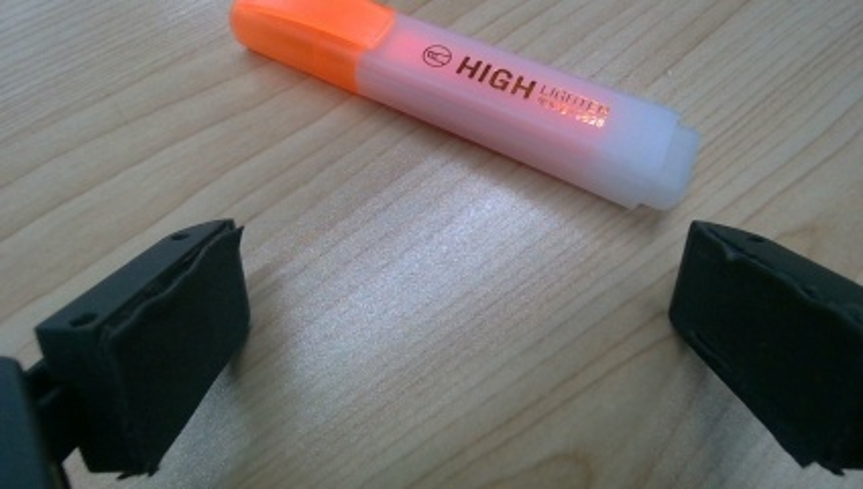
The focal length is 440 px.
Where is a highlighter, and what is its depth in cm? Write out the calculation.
Location: (591, 135)
Opposite edges: (447, 129), (480, 43)
Size in the image = sqrt((480 - 447)**2 + (129 - 43)**2) = 92 px
Real size ~ 2.2 cm
Depth = focal length * real size / size in the image = 440 * 2.2 / 92 = 10.5 cm
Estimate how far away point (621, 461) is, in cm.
8.5
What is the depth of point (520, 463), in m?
0.085
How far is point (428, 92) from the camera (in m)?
0.105
